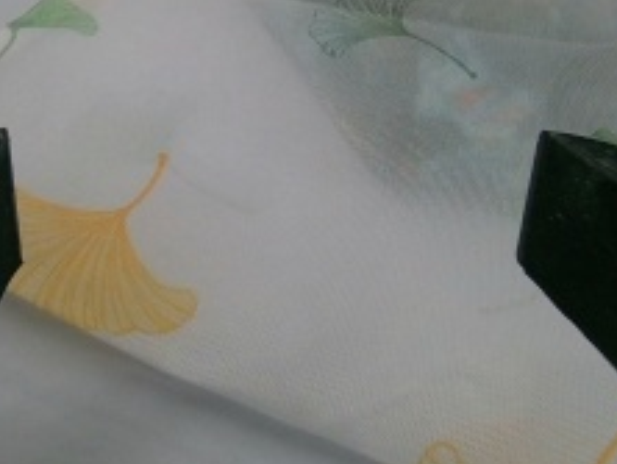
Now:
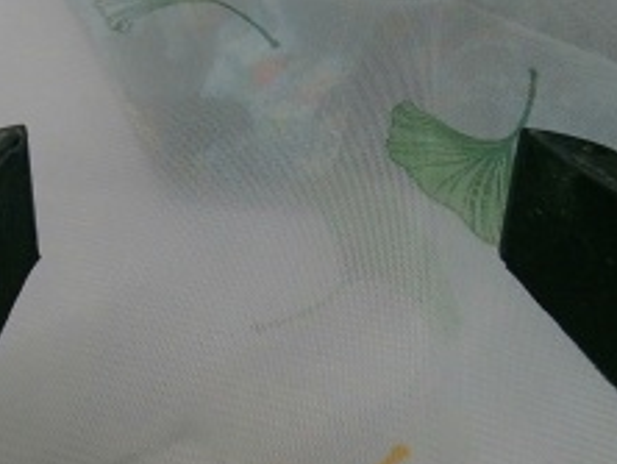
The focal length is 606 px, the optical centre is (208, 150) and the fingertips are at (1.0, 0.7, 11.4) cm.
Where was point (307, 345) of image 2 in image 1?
[528, 330]
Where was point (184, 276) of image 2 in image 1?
[417, 264]
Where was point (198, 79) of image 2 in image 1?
[409, 100]
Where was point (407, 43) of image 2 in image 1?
[592, 81]
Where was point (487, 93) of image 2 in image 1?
out of view
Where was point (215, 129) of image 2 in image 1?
[430, 143]
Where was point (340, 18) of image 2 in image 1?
[527, 56]
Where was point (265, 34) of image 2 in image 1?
[462, 66]
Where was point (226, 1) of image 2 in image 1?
[423, 37]
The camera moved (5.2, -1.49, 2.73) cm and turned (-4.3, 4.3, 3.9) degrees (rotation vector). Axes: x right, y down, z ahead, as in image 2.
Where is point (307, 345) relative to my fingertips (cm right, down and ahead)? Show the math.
Match in image 1: (528, 330)
Lens distortion: small
Without the rotation = (528, 330) rotated by (4.3, -4.3, -3.9) degrees = (476, 257)
Shift in x = 476 - 307 = 169 px
Pixels from centre = 476 - 208 = 268 px
Depth = (focal length * move right - pixels from centre * move ahead) / shift = (606 * 5.2 - 268 * 2.73) / 169 = (3151.2 - 731.64) / 169 = 2419.56 / 169 = 14.3 cm
Right of the camera = (x - centre x) * depth / focal length = (307 - 208) * 14.3 / 606 = 2.3 cm
Down from the camera = (y - centre y) * depth / focal length = (345 - 150) * 14.3 / 606 = 4.6 cm
Offset = (right, down, depth) - fingertips = (2.3, 4.6, 14.3) - (1.0, 0.7, 11.4) = (1.3, 3.9, 2.9) cm
Between the fingers? no
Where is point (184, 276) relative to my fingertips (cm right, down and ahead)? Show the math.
Match in image 1: (417, 264)
Lens distortion: small
Without the rotation = (417, 264) rotated by (4.3, -4.3, -3.9) degrees = (371, 203)
Shift in x = 371 - 184 = 187 px
Pixels from centre = 371 - 208 = 163 px
Depth = (focal length * move right - pixels from centre * move ahead) / shift = (606 * 5.2 - 163 * 2.73) / 187 = (3151.2 - 444.99) / 187 = 2706.21 / 187 = 14.5 cm
Right of the camera = (x - centre x) * depth / focal length = (184 - 208) * 14.5 / 606 = -0.6 cm
Down from the camera = (y - centre y) * depth / focal length = (276 - 150) * 14.5 / 606 = 3.0 cm
Offset = (right, down, depth) - fingertips = (-0.6, 3.0, 14.5) - (1.0, 0.7, 11.4) = (-1.6, 2.3, 3.1) cm
Between the fingers? no
